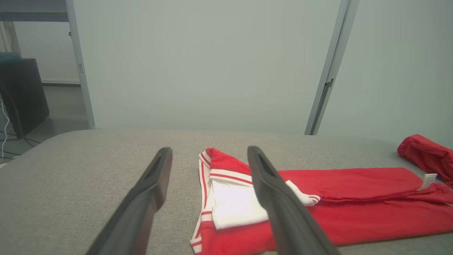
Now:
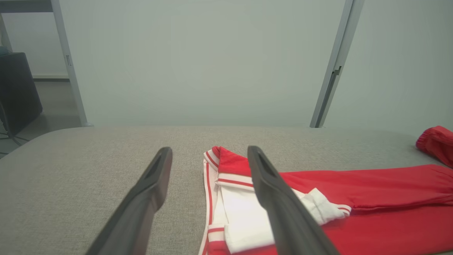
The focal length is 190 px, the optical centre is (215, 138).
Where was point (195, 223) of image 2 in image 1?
[194, 209]
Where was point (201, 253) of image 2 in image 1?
[197, 231]
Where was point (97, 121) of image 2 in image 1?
[105, 125]
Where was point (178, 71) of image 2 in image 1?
[182, 81]
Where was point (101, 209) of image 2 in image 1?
[116, 196]
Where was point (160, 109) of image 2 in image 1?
[164, 115]
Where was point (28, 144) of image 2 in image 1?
[47, 143]
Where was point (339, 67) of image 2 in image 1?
[331, 79]
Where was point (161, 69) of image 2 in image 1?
[166, 78]
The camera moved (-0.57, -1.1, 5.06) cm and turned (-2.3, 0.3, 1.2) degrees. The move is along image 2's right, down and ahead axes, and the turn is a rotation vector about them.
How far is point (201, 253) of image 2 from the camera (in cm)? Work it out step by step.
Same point in image 1: (197, 231)
Lens distortion: small
Corrected for the turn = (197, 231) rotated by (2.3, -0.3, -1.2) degrees = (198, 222)
Shift in y = 222 - 253 = -31 px
Pixels from centre = 222 - 138 = 84 px
Depth = (focal length · move down - pixels from centre · move ahead) / shift = (190 · (-1.1) - 84 · 5.06) / (-31) = (-209 - 425.04) / (-31) = -634.04 / (-31) = 20.5 cm
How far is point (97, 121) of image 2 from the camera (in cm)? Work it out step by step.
Same point in image 1: (105, 125)
Lens distortion: small
Corrected for the turn = (105, 125) rotated by (2.3, -0.3, -1.2) degrees = (103, 120)
Shift in x = 103 - 97 = 6 px, too small to triangulate
Depth ≈ 75.2 cm
